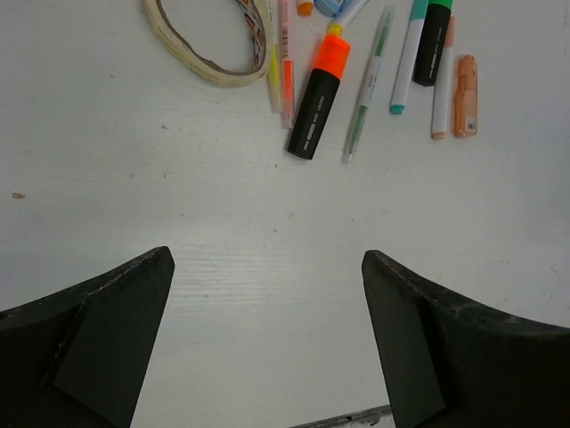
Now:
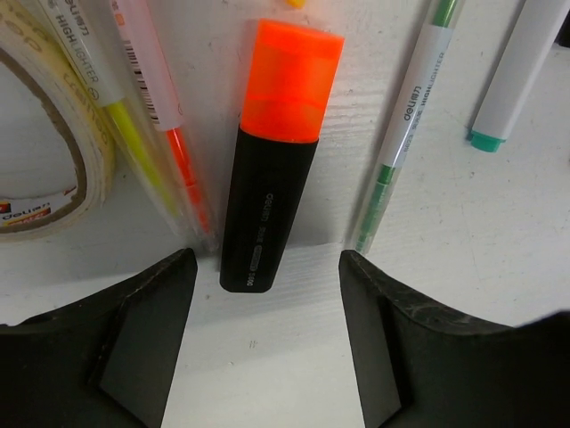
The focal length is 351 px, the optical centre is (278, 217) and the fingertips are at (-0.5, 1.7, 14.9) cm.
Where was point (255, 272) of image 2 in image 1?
[309, 141]
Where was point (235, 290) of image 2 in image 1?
[295, 152]
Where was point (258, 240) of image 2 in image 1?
[314, 120]
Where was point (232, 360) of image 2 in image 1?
[275, 227]
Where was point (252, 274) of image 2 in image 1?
[307, 141]
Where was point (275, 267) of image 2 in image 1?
[317, 143]
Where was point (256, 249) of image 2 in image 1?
[312, 125]
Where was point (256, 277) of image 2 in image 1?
[308, 144]
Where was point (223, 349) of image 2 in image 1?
[274, 213]
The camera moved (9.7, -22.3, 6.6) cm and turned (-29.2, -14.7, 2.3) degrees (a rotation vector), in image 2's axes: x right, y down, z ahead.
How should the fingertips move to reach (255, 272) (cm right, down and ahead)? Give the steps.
Same point in image 1: (309, 141)
Lens distortion: small
With the camera's turn undone = (309, 141) rotated by (29.2, 14.7, -2.3) degrees = (423, -113)
Disparity in y = -113 - 272 = -385 px
Pixels from centre = -113 - 217 = -330 px
Depth = (focal length * move down - pixels from centre * move ahead) / disparity = (351 * (-22.3) - (-330) * 6.6) / (-385) = (-7827.3 - (-2178)) / (-385) = -5649.3 / (-385) = 14.7 cm
Right of the camera = (x - centre x) * depth / focal length = (255 - 278) * 14.7 / 351 = -1.0 cm
Down from the camera = (y - centre y) * depth / focal length = (272 - 217) * 14.7 / 351 = 2.3 cm
From the fingertips = (right, down, depth) - fingertips = (-1.0, 2.3, 14.7) - (-0.5, 1.7, 14.9) = (-0.5, 0.6, -0.2) cm
Would closing now pinch that exact spot? yes
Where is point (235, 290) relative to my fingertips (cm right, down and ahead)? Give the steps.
Same point in image 1: (295, 152)
Lens distortion: small
With the camera's turn undone = (295, 152) rotated by (29.2, 14.7, -2.3) degrees = (402, -90)
Disparity in y = -90 - 290 = -380 px
Pixels from centre = -90 - 217 = -307 px
Depth = (focal length * move down - pixels from centre * move ahead) / disparity = (351 * (-22.3) - (-307) * 6.6) / (-380) = (-7827.3 - (-2026.2)) / (-380) = -5801.1 / (-380) = 15.3 cm
Right of the camera = (x - centre x) * depth / focal length = (235 - 278) * 15.3 / 351 = -1.9 cm
Down from the camera = (y - centre y) * depth / focal length = (290 - 217) * 15.3 / 351 = 3.2 cm
From the fingertips = (right, down, depth) - fingertips = (-1.9, 3.2, 15.3) - (-0.5, 1.7, 14.9) = (-1.4, 1.5, 0.4) cm
Would closing now pinch that exact spot? maybe
